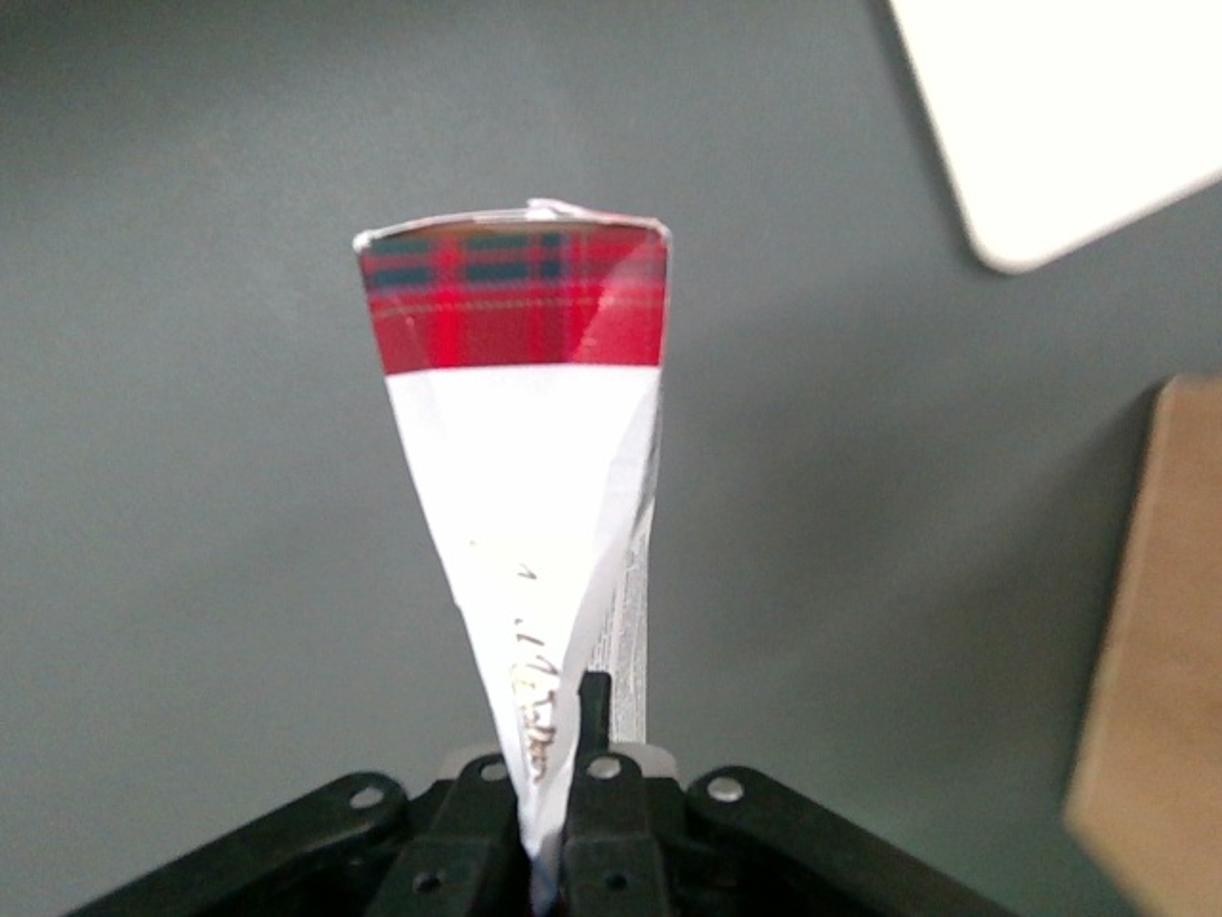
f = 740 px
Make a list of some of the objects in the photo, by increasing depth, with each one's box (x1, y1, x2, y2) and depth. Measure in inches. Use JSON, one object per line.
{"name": "white rectangular board", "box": [892, 0, 1222, 273], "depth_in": 18.1}
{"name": "brown cardboard box", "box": [1065, 378, 1222, 917], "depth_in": 19.4}

